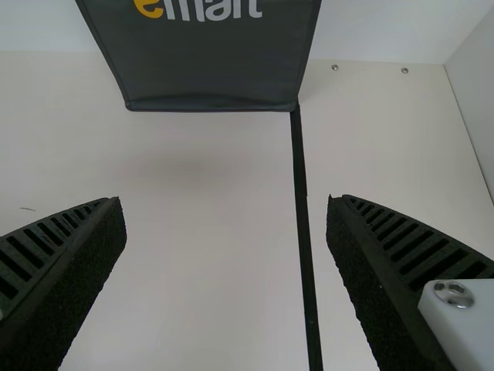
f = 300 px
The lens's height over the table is 43.0cm.
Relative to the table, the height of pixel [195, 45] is 14.5cm.
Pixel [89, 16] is 17.4cm above the table.
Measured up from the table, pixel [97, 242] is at 33.6cm.
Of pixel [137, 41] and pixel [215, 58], pixel [137, 41] is higher.
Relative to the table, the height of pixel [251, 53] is 13.1cm.
